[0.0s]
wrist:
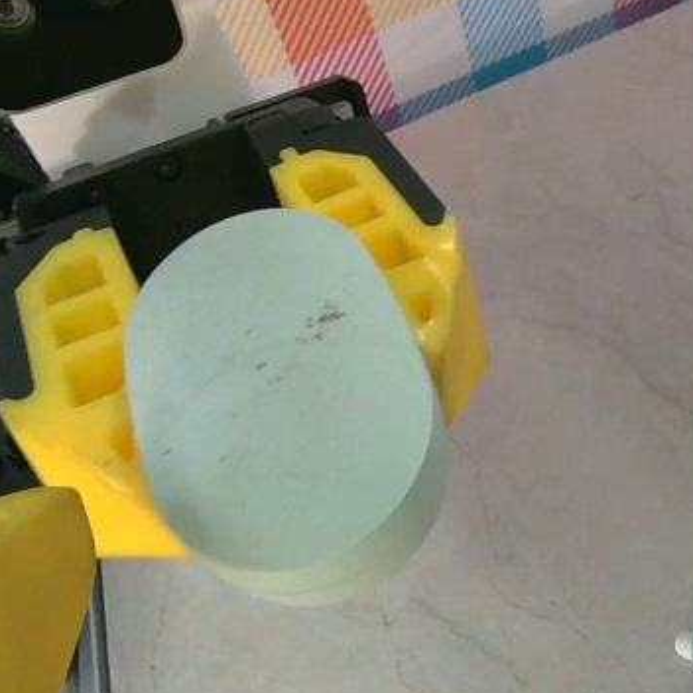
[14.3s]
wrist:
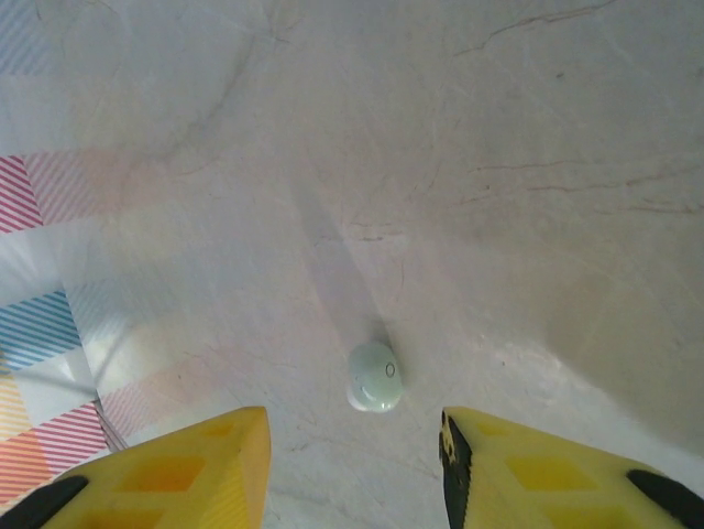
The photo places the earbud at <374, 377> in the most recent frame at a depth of thirteen centimetres.
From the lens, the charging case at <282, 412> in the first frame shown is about ten centimetres away.
